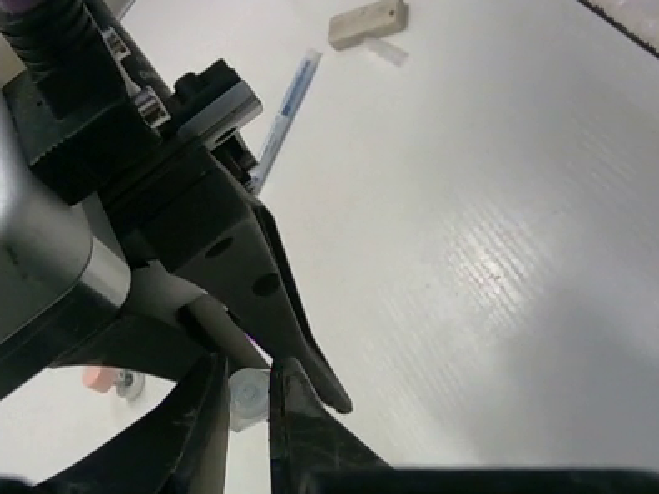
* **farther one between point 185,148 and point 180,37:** Point 180,37
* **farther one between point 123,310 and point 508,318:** Point 508,318
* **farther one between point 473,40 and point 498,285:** Point 473,40
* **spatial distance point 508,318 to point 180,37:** 40.6 cm
